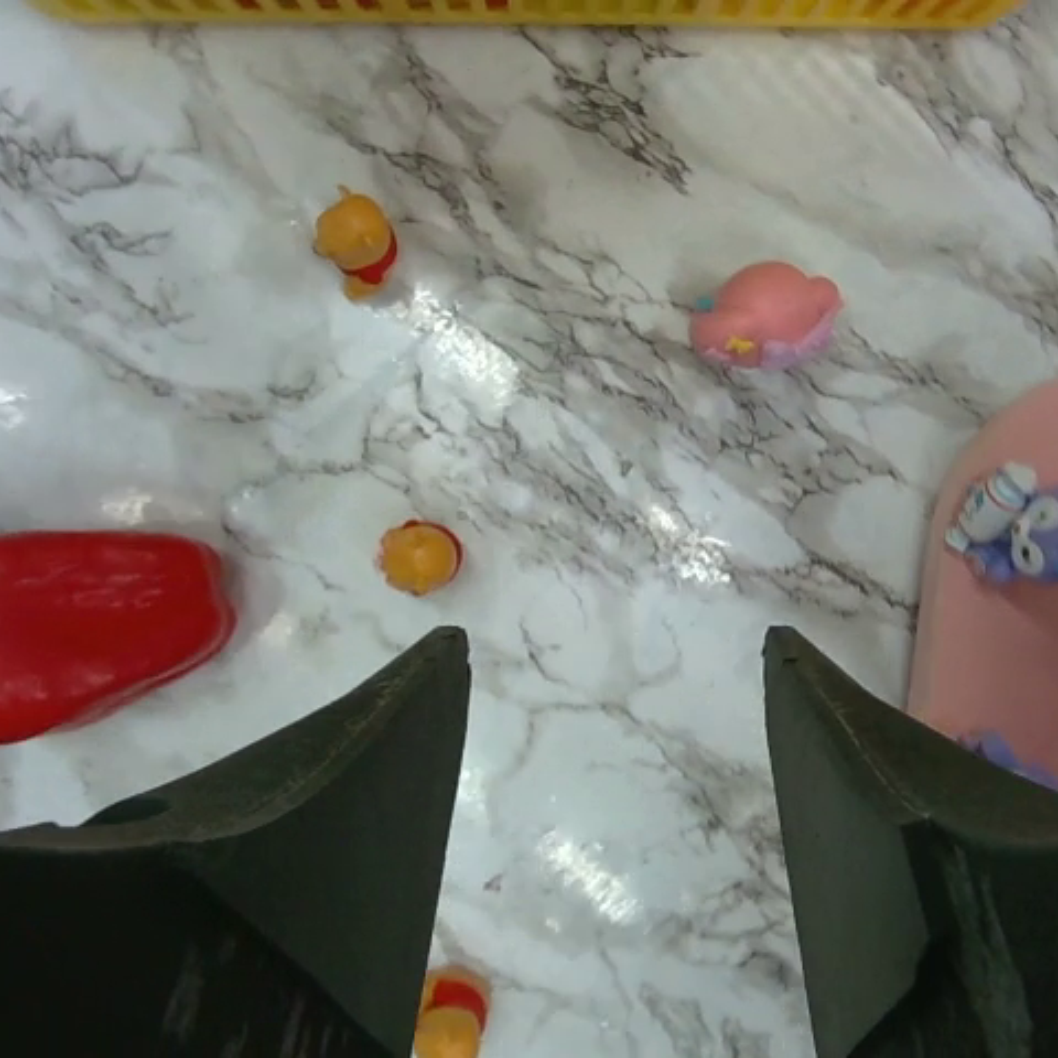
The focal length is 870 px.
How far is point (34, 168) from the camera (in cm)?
32.7
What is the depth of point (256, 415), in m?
0.342
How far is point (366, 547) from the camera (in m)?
0.351
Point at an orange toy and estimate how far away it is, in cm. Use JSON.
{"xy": [358, 241], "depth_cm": 30.3}
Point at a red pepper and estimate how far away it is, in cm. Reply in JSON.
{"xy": [62, 627], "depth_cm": 27.9}
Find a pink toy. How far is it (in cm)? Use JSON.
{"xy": [768, 320], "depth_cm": 31.3}
